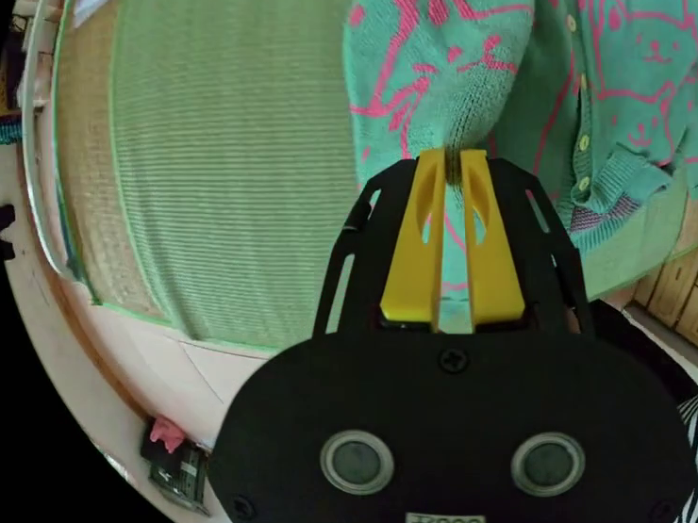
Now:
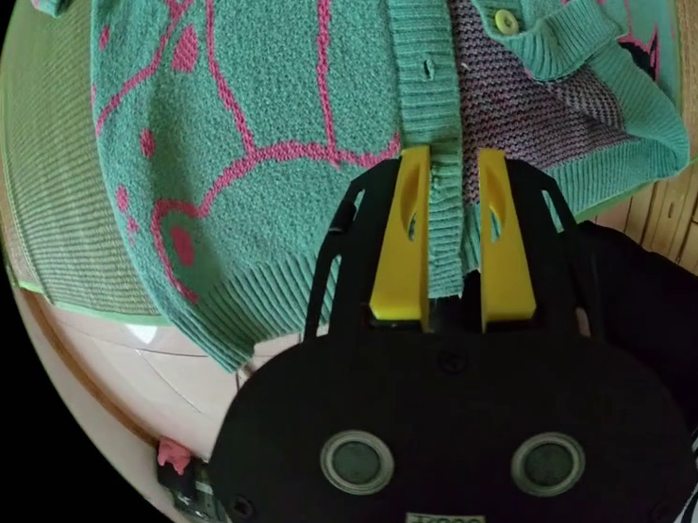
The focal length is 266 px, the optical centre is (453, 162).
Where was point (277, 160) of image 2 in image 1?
hidden
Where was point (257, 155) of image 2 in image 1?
hidden
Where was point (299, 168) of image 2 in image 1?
hidden
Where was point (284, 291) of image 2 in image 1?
hidden
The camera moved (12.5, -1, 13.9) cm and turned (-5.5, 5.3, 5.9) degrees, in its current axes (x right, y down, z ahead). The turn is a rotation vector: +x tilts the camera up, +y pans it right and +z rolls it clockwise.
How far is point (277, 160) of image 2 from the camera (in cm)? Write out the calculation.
Match in image 1: hidden, so can't triangulate
Depth ≈ 12.7 cm
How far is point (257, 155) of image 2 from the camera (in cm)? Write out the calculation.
Match in image 1: hidden, so can't triangulate
Depth ≈ 12.2 cm
